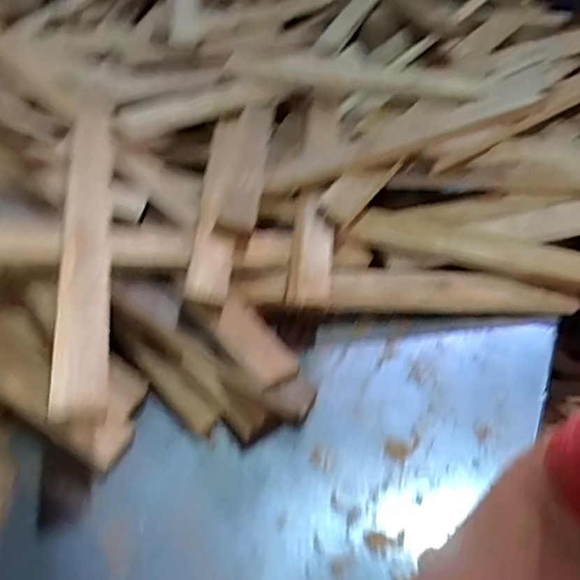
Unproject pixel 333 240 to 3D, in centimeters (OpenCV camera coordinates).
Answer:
(6.1, -6.9, 75.9)

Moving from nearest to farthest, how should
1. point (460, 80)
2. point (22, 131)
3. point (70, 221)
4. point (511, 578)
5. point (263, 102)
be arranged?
point (511, 578)
point (70, 221)
point (22, 131)
point (460, 80)
point (263, 102)

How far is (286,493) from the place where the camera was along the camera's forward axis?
0.59m

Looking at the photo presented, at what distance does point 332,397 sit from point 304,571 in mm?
196

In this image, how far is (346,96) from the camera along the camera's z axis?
3.266 feet

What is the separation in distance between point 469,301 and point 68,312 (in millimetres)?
516

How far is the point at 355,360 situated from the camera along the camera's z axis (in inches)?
27.37

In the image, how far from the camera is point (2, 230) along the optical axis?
2.117 feet

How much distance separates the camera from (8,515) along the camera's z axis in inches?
22.54

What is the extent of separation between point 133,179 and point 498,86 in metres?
0.66

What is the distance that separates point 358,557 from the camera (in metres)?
0.55

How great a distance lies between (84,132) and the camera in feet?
2.51

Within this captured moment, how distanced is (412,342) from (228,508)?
30.5 cm

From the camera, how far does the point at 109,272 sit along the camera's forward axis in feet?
2.00

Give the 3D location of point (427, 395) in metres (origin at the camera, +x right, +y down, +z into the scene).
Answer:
(0.168, 0.128, 0.667)

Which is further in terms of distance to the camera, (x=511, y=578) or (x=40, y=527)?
(x=40, y=527)

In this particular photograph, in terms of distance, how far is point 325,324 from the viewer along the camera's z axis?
74.2 centimetres

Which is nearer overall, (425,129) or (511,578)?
(511,578)

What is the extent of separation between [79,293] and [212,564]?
0.31 m

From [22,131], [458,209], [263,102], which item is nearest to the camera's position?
[22,131]

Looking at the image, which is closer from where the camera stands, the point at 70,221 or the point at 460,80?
the point at 70,221

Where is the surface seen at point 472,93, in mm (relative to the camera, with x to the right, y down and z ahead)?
(312, -337, 936)

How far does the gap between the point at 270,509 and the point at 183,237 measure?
1.162 ft
